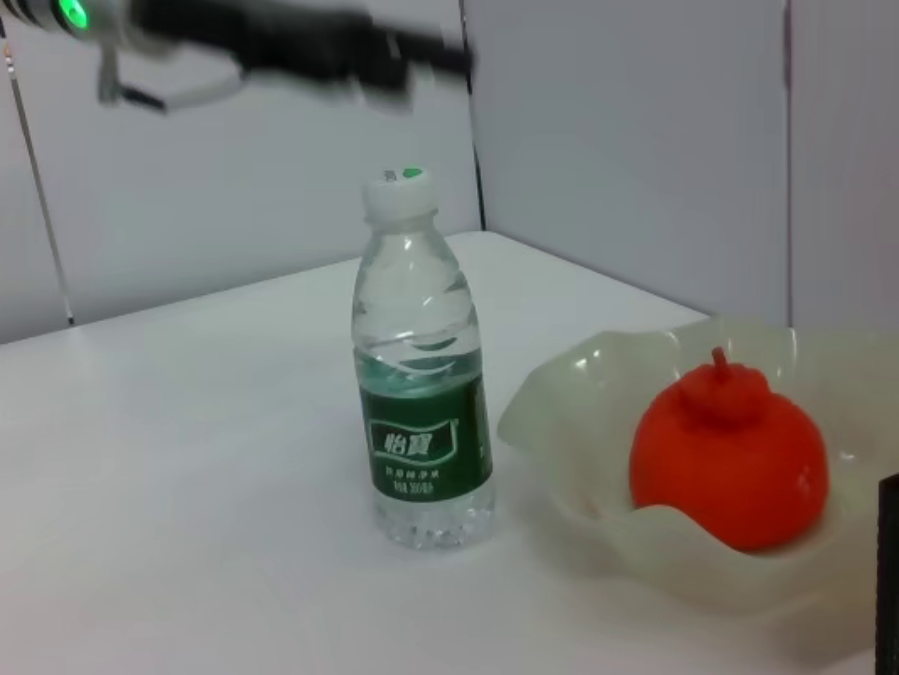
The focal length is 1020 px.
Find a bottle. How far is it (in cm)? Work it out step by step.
Pixel: (422, 373)
Endpoints: (398, 175), (439, 547)
Apparent size = sqrt((439 - 398)^2 + (547 - 175)^2) = 374 px
Physical size ≈ 17.6 cm
Depth = focal length * physical size / apparent size = 1020 * 17.6 / 374 = 48.0 cm
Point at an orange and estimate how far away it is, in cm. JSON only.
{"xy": [729, 448], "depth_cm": 44.6}
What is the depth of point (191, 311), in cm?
87.9
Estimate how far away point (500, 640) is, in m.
0.420
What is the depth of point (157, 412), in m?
0.684
